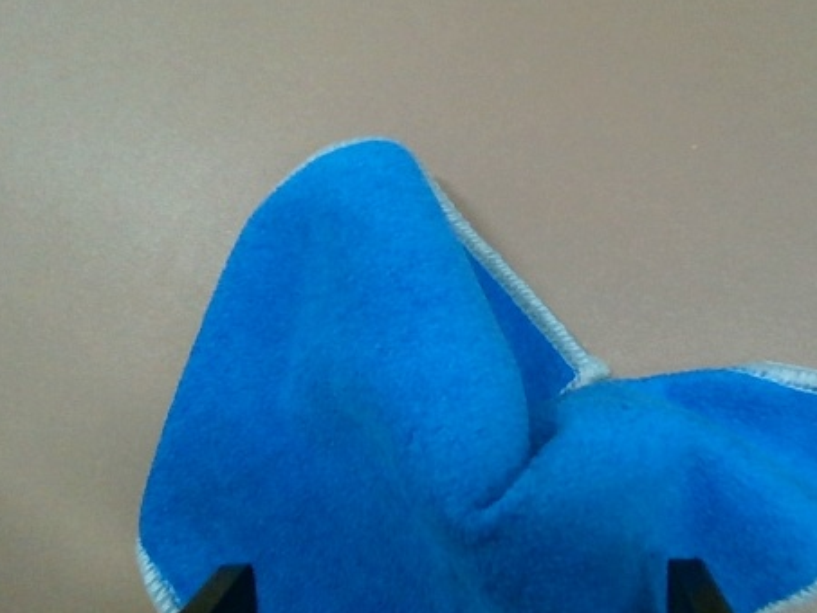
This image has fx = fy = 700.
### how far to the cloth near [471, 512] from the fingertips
The cloth near [471, 512] is located 0.031 meters from the end effector's fingertips.

